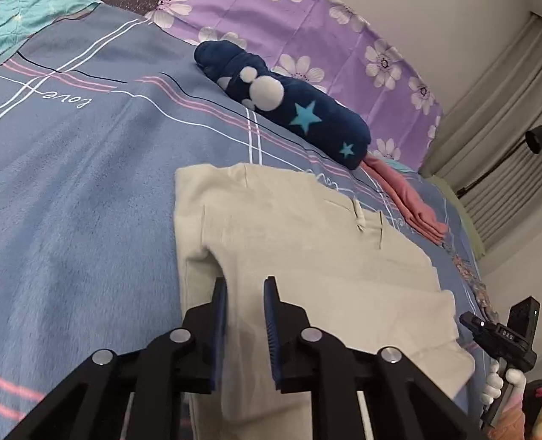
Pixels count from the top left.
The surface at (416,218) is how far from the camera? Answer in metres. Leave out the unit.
0.502
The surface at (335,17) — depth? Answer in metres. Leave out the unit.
0.831
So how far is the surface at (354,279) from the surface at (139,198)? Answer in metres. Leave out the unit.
0.208
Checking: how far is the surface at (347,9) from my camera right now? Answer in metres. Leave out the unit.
0.827
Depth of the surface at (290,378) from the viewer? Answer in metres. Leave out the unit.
0.066
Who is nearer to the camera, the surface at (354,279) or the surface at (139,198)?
surface at (139,198)
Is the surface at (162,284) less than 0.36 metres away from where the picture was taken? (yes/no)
Yes.
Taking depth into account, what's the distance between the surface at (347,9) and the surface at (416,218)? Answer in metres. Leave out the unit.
0.956
